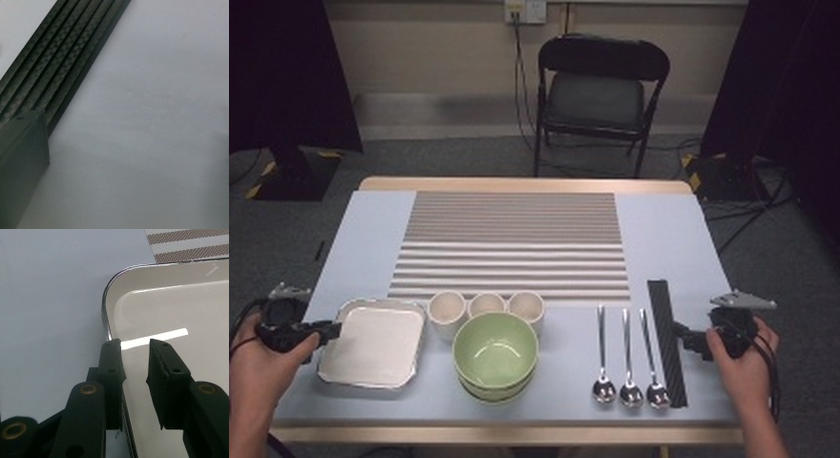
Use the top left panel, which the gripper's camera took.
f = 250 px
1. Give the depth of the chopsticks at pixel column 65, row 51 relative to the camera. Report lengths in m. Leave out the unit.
0.123
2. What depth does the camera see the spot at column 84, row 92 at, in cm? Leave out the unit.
11.8
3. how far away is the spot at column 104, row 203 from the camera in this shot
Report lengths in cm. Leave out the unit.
9.5
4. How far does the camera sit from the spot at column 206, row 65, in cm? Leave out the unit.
12.5
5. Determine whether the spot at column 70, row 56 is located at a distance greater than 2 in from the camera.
yes
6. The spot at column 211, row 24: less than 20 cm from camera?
yes
